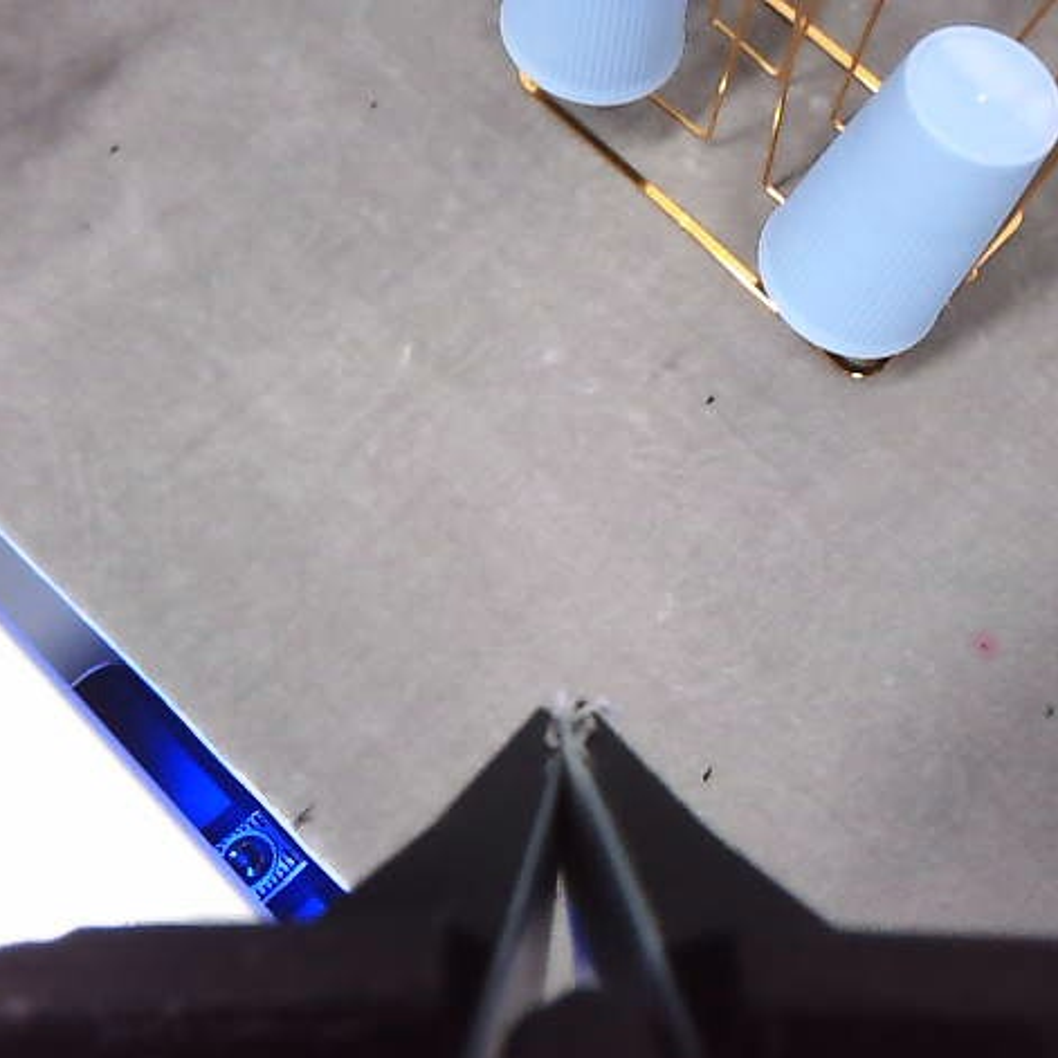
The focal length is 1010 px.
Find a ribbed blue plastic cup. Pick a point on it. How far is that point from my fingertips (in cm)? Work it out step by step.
Where the fingertips would meet: pixel (573, 731), depth ≈ 13.4 cm
Ribbed blue plastic cup: pixel (895, 214), depth ≈ 35.4 cm
Ahead = object depth - fingertip depth = 35.4 - 13.4 = 22.0 cm
Right of the fingertips ≈ 11.2 cm
Down from the fingertips ≈ -13.8 cm
Total distance = √(ahead² + right² + down²) = √(22.0² + 11.2² + (-13.8)²) = 28.3 cm
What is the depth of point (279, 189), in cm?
46.9
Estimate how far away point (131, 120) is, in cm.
47.3
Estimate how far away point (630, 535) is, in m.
0.44
